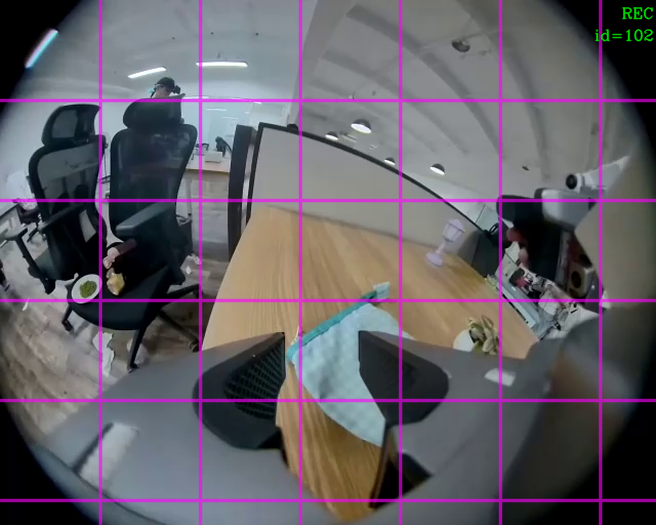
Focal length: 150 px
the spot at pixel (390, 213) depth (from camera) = 598mm.
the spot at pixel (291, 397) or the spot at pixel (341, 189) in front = The spot at pixel (291, 397).
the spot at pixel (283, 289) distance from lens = 216mm.
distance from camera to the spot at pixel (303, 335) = 157mm.
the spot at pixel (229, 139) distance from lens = 3257mm.
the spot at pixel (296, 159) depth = 411mm.
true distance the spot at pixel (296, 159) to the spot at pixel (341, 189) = 176mm.
